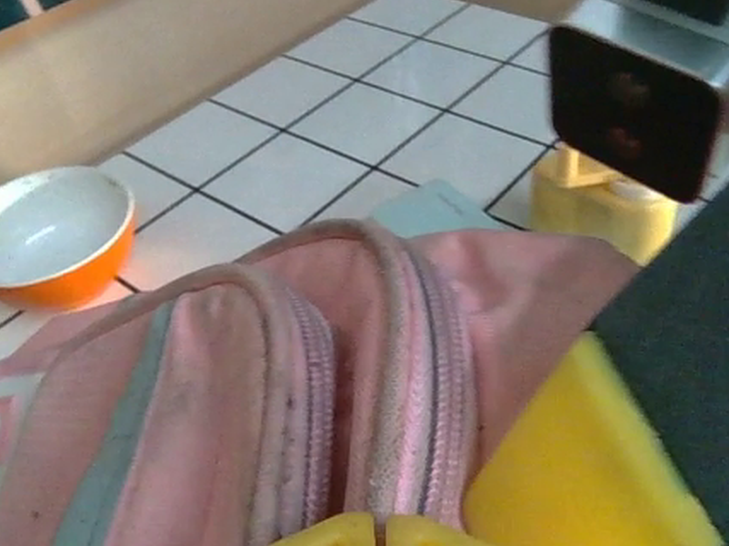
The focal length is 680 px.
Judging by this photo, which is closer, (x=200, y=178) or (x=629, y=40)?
(x=629, y=40)

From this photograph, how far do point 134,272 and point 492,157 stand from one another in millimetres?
285

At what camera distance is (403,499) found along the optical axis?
94mm

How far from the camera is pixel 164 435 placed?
0.123m

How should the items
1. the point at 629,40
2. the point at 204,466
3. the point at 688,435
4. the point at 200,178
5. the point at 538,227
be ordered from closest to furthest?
the point at 688,435 → the point at 204,466 → the point at 629,40 → the point at 538,227 → the point at 200,178

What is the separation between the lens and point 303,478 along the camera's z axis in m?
0.103

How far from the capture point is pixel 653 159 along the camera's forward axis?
151 mm

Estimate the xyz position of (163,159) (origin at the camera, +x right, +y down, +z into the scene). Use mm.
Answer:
(-169, -95, 571)

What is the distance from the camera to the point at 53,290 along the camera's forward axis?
1.338 feet

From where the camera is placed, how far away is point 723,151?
0.141m

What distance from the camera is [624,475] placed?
0.287 ft

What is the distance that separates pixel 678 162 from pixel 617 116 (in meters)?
0.017

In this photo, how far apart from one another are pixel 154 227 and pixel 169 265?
0.047 metres

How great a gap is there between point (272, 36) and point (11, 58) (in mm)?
278

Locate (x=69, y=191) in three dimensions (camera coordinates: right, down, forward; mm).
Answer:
(-207, -57, 474)

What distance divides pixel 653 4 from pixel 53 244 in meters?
0.429

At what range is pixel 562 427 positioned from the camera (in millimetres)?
96

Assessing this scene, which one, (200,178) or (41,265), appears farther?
(200,178)

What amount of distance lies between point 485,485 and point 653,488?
29 mm

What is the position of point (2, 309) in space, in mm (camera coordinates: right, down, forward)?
(-246, 25, 455)

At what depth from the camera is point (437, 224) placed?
484 millimetres

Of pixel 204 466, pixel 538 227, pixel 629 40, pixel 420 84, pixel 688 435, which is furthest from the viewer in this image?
pixel 420 84

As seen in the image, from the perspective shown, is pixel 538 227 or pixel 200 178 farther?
pixel 200 178
